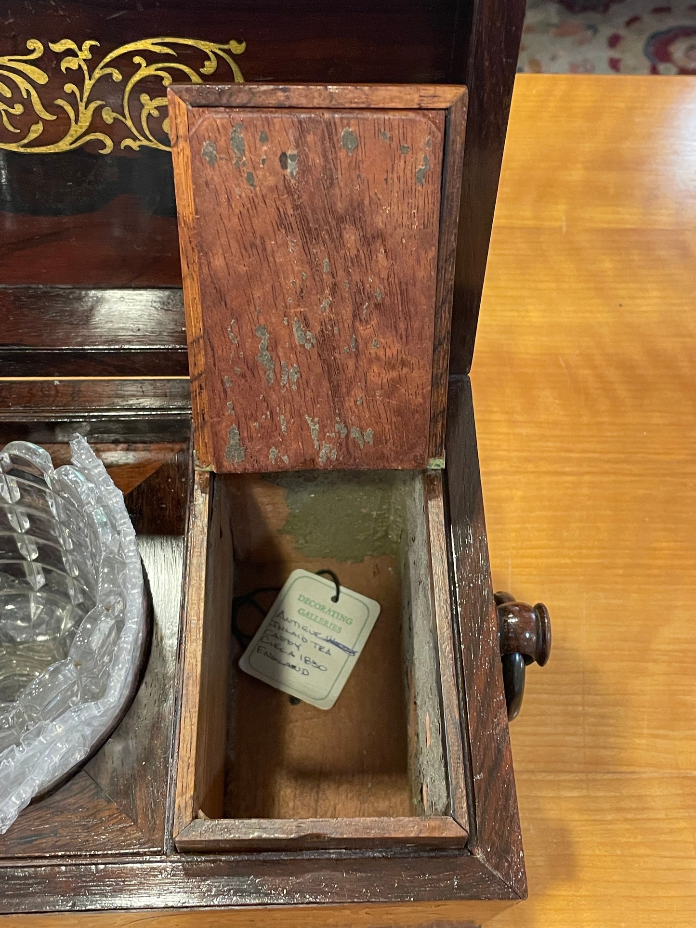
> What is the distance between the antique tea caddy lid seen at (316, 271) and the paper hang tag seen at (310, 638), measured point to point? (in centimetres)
Approx. 17.5 cm.
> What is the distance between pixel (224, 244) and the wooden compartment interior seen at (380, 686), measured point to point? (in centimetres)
Approx. 20.3 cm.
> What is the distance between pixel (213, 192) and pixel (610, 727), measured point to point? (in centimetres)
Approx. 28.6 cm.
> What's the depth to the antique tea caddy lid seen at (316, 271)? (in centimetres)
Approx. 42.1 cm.
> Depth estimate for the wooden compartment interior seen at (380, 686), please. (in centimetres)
Approx. 52.2 cm.
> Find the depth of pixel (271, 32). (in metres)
Approx. 0.409 m.
